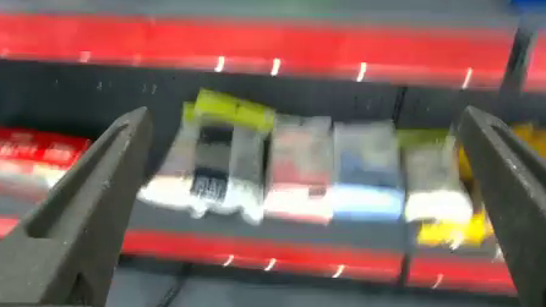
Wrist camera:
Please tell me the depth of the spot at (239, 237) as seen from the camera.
Approx. 686 mm.

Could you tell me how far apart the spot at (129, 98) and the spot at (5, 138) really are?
Approx. 235 mm.

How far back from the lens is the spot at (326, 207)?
Approx. 687 mm.

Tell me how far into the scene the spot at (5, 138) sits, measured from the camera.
Approx. 676 mm.

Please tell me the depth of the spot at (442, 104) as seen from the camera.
Approx. 772 mm.

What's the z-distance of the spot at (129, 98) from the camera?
Approx. 829 mm.

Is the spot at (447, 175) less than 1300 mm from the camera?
Yes.

